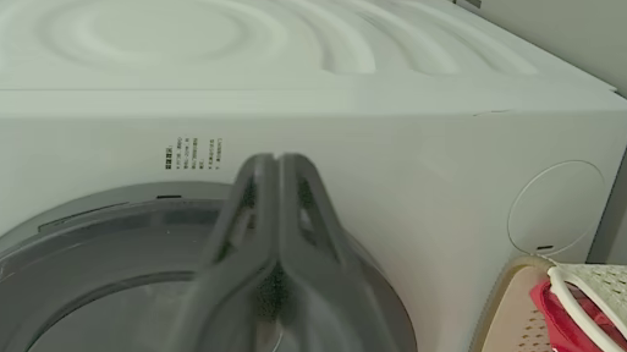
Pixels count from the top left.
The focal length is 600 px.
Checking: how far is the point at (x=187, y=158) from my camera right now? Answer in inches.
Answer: About 18.2 in.
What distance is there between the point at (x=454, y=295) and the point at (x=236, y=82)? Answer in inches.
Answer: About 11.0 in.
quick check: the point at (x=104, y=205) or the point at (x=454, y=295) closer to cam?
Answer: The point at (x=104, y=205).
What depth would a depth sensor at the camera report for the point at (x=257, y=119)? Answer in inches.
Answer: About 18.4 in.
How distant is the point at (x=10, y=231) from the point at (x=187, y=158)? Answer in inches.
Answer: About 6.5 in.
